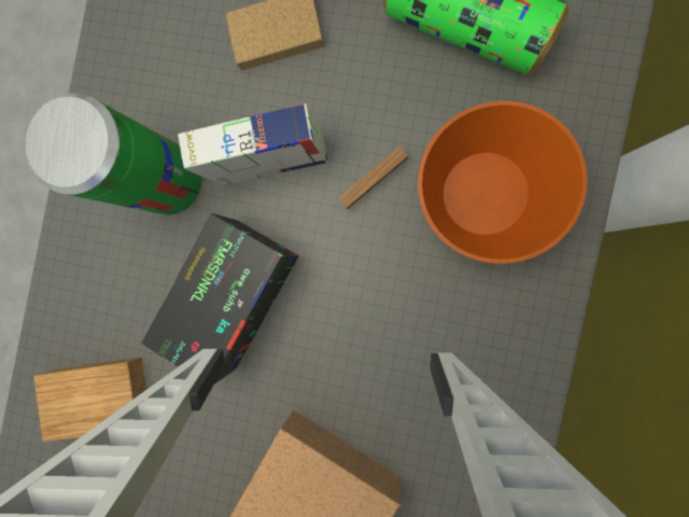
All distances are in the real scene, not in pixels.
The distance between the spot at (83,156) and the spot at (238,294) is 13.7 cm.
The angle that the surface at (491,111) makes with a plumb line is 24°.
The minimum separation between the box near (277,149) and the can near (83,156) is 1.6 cm.
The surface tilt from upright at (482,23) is 47°.
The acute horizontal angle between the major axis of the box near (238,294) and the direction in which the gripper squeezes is 61°.
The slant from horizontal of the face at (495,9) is 20°.
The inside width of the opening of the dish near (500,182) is 11.2 cm.
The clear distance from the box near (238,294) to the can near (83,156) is 4.3 cm.
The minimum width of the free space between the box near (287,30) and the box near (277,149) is 7.4 cm.
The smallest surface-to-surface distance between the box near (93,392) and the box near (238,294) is 4.2 cm.
